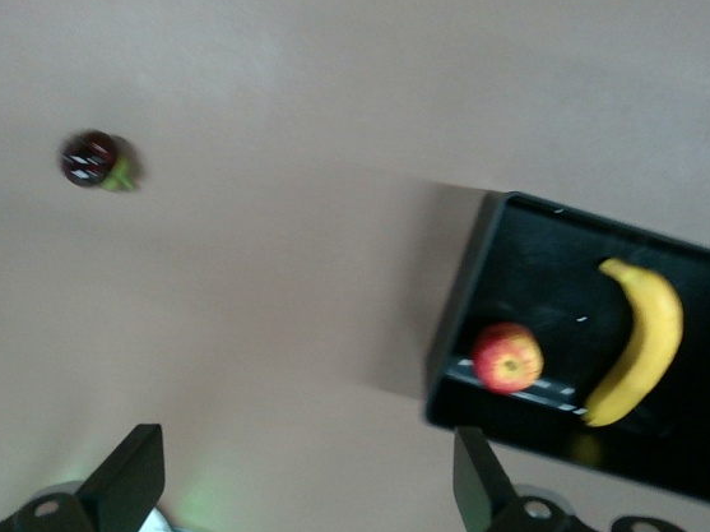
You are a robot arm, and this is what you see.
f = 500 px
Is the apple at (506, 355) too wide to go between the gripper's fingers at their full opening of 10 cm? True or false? false
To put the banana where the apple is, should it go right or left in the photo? left
